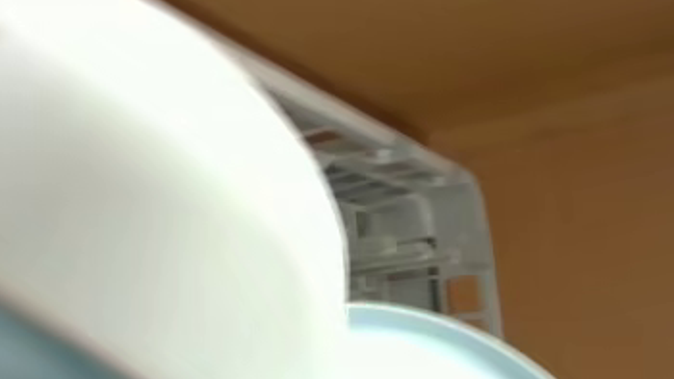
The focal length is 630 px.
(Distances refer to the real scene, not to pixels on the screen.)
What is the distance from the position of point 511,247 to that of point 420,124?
6.11 inches

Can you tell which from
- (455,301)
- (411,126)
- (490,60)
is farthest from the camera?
(411,126)

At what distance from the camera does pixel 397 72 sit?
0.52m

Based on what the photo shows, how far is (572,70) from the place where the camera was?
22.51 inches

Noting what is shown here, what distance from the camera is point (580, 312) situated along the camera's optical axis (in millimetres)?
597

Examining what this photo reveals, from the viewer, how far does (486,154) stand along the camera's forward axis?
0.66 m

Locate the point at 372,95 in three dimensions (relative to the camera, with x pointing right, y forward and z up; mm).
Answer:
(32, 560, 84)

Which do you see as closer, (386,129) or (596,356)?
(386,129)

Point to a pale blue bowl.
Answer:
[49,172]

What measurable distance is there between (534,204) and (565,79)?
127 mm

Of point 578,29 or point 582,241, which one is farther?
point 582,241

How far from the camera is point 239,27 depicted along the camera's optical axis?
42.5 cm

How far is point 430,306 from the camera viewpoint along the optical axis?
47.2 cm

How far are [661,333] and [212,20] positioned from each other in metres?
0.47

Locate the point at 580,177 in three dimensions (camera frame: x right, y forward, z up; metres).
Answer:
(0.239, 0.616, 0.011)

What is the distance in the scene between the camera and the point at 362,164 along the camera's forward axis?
1.294ft

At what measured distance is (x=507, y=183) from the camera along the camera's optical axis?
2.123 ft
